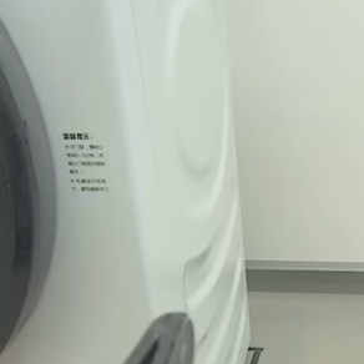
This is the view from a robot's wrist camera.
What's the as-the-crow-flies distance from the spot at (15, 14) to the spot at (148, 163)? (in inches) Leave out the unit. 5.2
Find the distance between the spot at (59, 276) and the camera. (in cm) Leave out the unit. 52.6
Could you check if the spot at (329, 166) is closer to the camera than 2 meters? Yep.
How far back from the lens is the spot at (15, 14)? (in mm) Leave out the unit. 478
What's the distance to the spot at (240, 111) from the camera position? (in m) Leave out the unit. 1.088
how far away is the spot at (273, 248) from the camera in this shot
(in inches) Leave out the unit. 44.8
